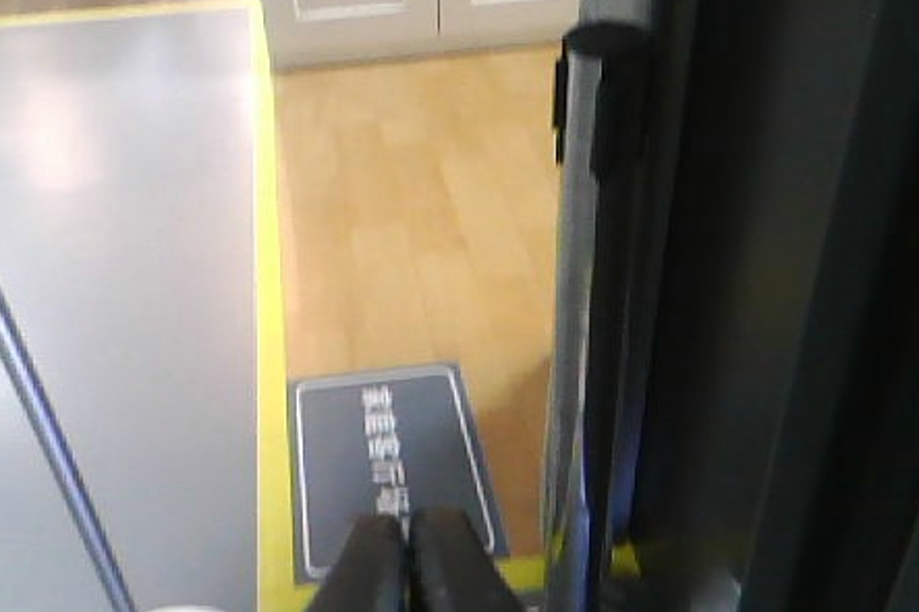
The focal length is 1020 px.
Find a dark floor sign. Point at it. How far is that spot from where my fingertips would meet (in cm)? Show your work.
Where the fingertips would meet: pixel (405, 578), depth ≈ 12.0 cm
Dark floor sign: pixel (382, 438), depth ≈ 167.9 cm
Ahead = object depth - fingertip depth = 167.9 - 12.0 = 155.9 cm
Right of the fingertips ≈ -3.3 cm
Down from the fingertips ≈ 16.1 cm
Distance = sqrt(ahead^2 + right^2 + down^2) = sqrt(155.9^2 + (-3.3)^2 + 16.1^2) = 156.8 cm
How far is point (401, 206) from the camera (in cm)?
226.7
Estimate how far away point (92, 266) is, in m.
2.15
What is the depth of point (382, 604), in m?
0.09
